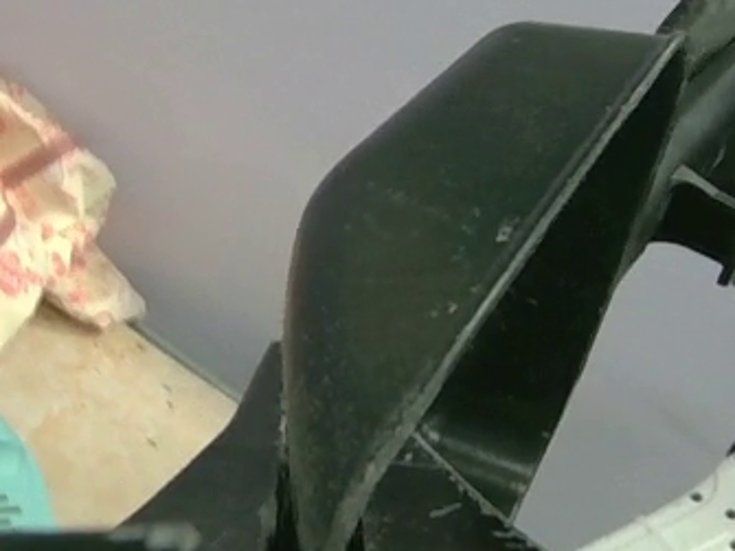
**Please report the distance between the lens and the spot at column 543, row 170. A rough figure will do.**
12 centimetres.

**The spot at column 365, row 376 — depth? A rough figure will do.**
9 centimetres.

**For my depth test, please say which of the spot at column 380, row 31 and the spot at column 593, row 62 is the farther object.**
The spot at column 380, row 31.

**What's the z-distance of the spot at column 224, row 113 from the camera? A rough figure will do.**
81 centimetres.

